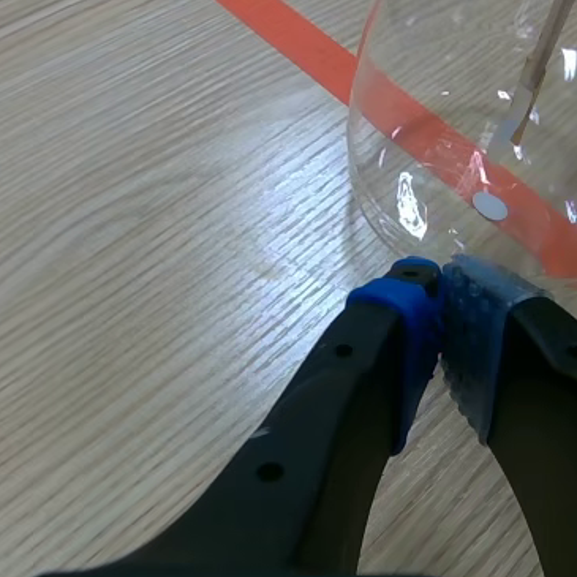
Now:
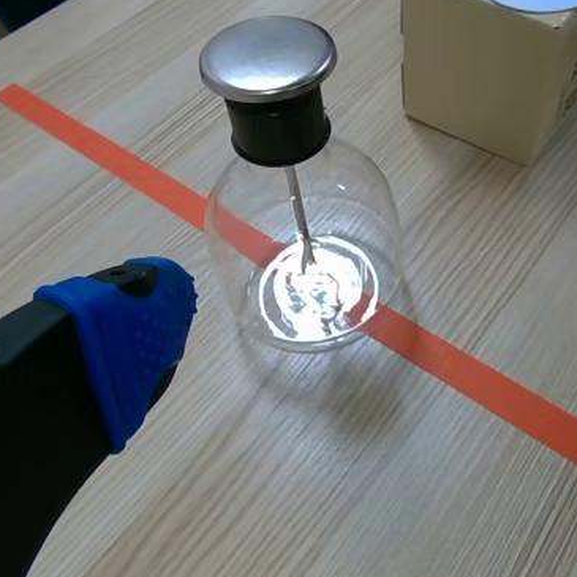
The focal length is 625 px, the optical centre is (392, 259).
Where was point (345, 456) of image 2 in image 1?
hidden
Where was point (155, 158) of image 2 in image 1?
out of view
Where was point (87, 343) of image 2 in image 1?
on the gripper
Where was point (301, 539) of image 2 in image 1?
out of view
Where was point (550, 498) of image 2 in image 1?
out of view
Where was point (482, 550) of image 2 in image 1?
out of view
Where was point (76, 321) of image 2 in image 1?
on the gripper
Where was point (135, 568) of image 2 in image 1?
out of view
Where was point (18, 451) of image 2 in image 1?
on the gripper
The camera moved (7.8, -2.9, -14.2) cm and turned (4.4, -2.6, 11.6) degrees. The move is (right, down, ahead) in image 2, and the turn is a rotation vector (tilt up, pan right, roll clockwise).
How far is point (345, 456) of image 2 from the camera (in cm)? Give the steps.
Match in image 1: hidden, so can't triangulate
Depth by eye ≈ 29.1 cm
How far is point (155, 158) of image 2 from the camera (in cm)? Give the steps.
Match in image 1: out of view, so can't triangulate
Depth by eye ≈ 41.2 cm
